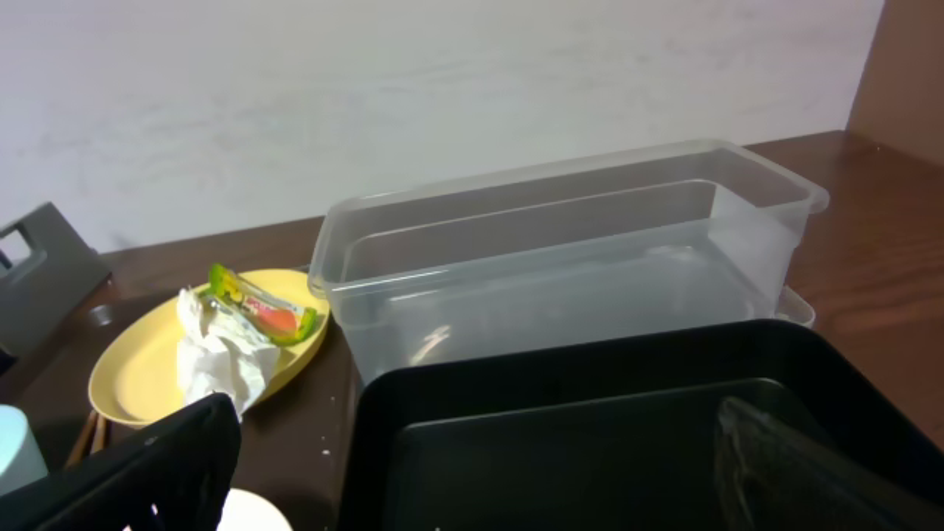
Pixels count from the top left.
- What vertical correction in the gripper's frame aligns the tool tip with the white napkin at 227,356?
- 0.137 m down
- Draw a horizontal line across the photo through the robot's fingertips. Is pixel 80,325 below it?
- no
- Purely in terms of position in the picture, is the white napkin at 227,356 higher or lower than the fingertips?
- higher
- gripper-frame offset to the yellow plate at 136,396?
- 0.252 m to the left, 0.169 m down and 0.211 m forward
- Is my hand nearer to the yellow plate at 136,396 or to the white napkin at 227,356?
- the white napkin
